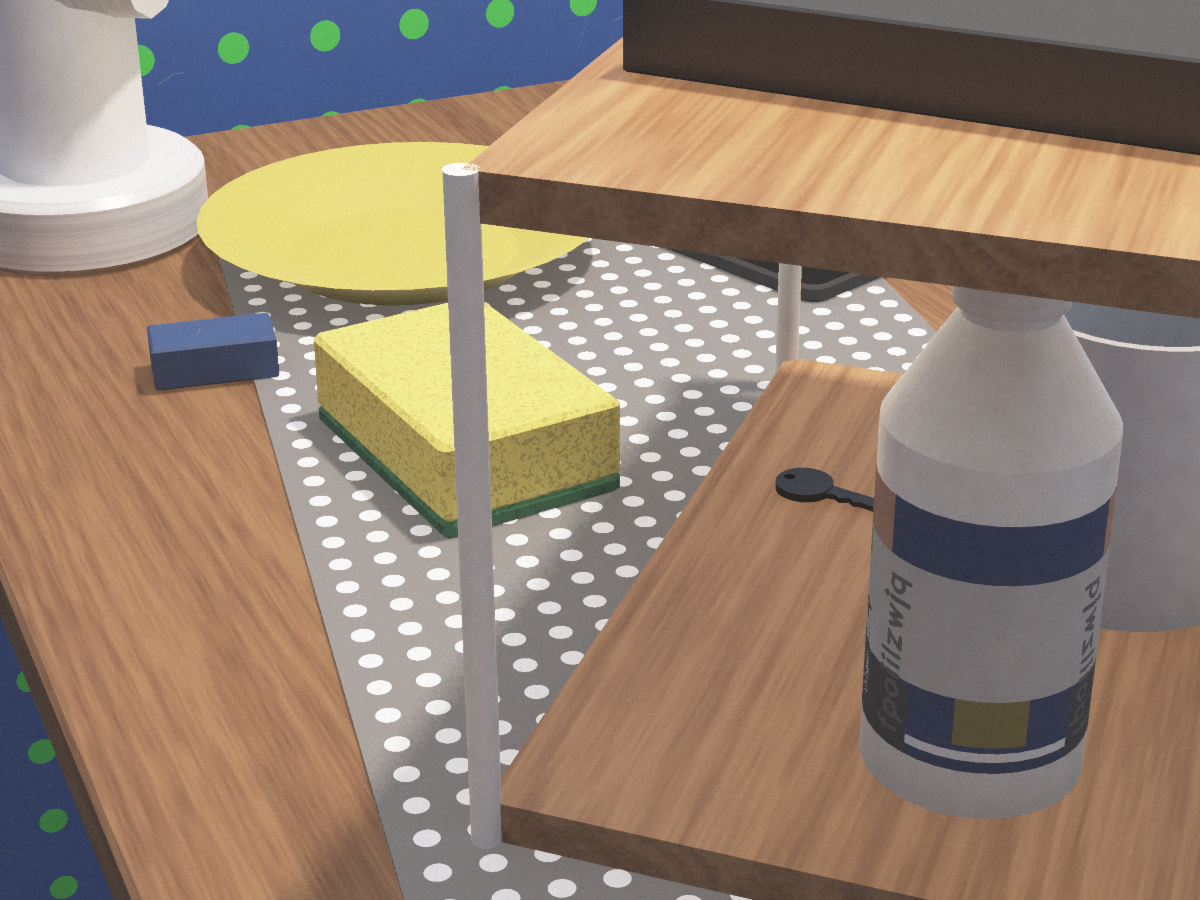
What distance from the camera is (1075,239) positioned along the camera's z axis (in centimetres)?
45.5

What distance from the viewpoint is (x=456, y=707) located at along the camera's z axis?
64.5 centimetres

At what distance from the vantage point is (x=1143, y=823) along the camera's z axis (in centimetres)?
57.1

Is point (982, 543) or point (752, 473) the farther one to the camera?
point (752, 473)

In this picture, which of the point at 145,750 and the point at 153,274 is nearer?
the point at 145,750

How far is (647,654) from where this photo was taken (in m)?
0.646

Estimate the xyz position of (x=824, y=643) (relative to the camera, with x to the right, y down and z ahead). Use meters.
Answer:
(0.069, 0.060, 0.651)

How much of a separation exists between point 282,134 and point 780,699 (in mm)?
593

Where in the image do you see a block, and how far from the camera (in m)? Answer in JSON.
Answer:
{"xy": [213, 351], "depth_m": 0.839}

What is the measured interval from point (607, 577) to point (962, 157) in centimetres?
25.3

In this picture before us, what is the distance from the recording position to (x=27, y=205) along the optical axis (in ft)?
3.062

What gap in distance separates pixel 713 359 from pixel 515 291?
110 mm

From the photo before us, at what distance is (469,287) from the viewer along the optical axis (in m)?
0.506

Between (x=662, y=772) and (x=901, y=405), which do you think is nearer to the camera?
(x=901, y=405)

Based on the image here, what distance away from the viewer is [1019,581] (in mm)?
538

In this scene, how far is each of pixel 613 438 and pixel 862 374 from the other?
12.0cm

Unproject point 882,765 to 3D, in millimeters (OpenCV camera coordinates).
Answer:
(78, 87, 584)

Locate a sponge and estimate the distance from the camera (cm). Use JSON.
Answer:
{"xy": [411, 415], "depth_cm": 73.9}

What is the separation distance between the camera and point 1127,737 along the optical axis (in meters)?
0.606
